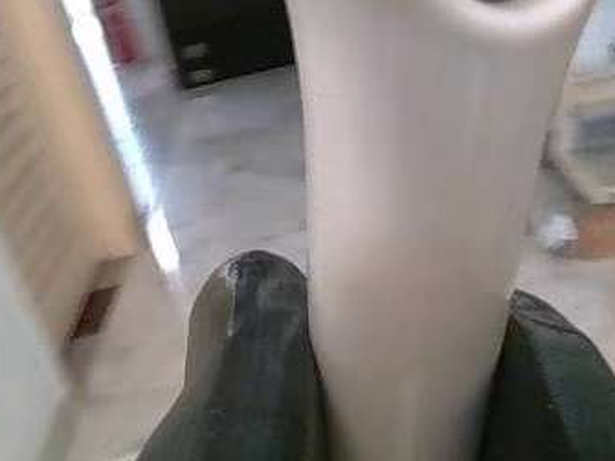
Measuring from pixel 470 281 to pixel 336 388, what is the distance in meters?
0.018

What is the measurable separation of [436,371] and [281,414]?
1.6 centimetres

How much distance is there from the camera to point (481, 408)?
0.255 ft

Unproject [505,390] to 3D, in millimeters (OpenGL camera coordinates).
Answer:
(20, -16, -75)

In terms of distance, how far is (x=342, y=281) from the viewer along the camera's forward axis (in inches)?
2.72

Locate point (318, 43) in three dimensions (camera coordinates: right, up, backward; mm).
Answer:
(1, 15, -61)

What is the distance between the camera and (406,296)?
0.220 ft

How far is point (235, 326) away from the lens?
0.082m

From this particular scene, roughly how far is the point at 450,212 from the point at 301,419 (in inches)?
0.90

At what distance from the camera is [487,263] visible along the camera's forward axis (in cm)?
6.7

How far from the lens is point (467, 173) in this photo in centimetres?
6.2

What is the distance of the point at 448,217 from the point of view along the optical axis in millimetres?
63

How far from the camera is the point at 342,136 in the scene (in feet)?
0.207

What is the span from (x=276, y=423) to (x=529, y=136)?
0.108 ft

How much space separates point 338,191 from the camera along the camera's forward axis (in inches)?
2.57

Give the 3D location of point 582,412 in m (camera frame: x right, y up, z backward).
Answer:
(0.024, -0.016, -0.064)

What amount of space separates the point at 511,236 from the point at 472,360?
0.53 inches
